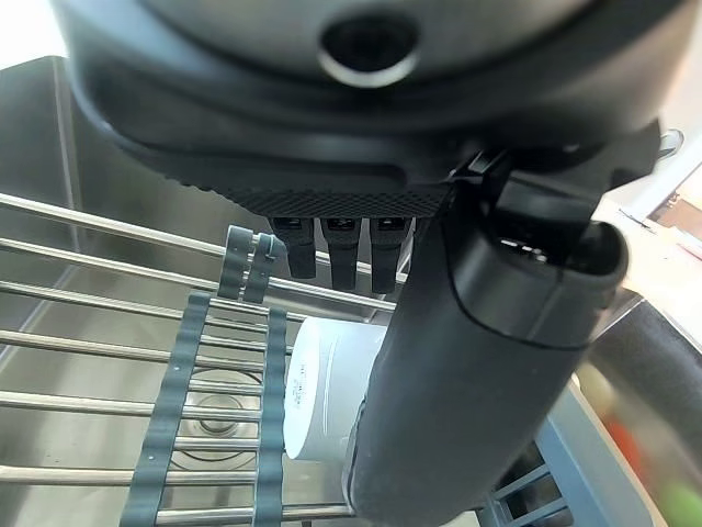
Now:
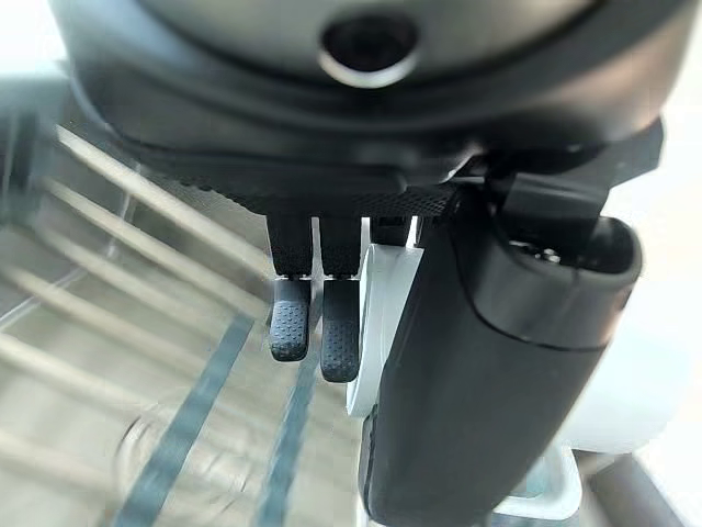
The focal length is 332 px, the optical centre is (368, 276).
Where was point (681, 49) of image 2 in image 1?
on the gripper
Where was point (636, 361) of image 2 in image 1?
hidden
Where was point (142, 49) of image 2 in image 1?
on the gripper
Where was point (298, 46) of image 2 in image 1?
on the gripper
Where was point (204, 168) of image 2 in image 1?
on the gripper
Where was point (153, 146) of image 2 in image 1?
on the gripper
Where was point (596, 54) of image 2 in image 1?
on the gripper
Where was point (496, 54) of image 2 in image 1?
on the gripper
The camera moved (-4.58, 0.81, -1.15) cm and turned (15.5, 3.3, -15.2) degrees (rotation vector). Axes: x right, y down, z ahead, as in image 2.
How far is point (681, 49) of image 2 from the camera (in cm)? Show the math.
In image 1: it moves with the camera, so can't triangulate
Depth ≈ 4.2 cm
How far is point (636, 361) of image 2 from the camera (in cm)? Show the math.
In image 1: hidden, so can't triangulate
Depth ≈ 11.3 cm
